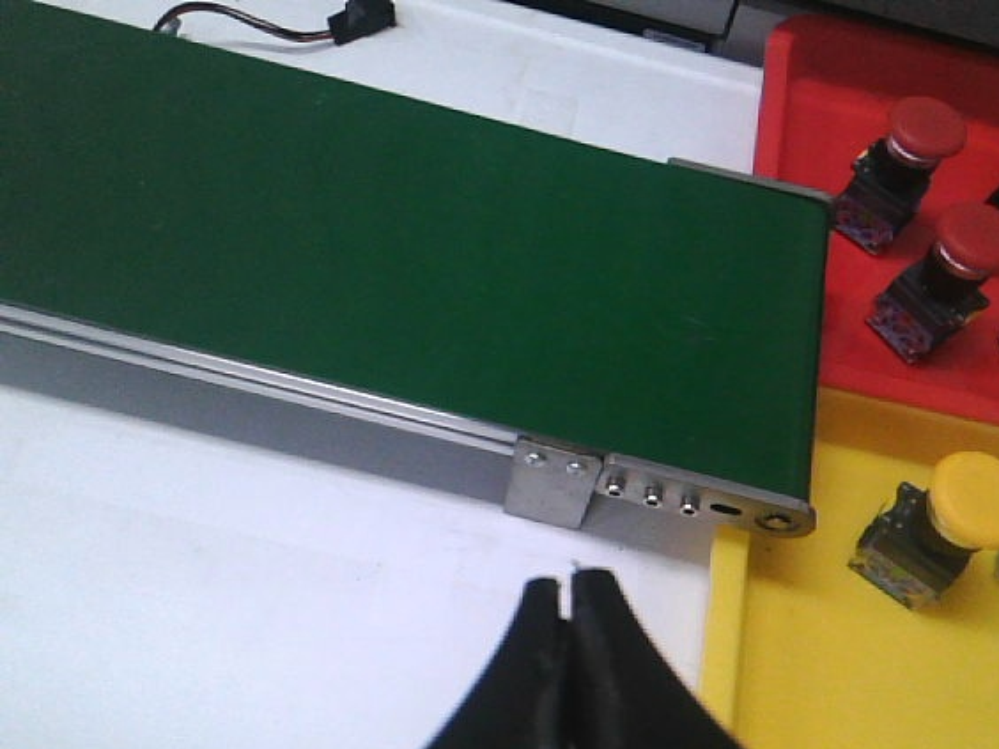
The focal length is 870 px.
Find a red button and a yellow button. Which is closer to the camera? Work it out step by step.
Red button: at (927, 128), depth ~ 41.5 cm
Yellow button: at (978, 496), depth ~ 32.0 cm
Comparison: 32.0 < 41.5
Closer to the camera: yellow button
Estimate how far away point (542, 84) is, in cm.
50.5
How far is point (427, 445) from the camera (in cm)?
39.0
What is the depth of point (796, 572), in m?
0.38
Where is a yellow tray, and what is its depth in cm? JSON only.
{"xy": [962, 725], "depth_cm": 35.4}
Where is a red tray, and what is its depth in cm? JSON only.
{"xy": [836, 75], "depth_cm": 52.7}
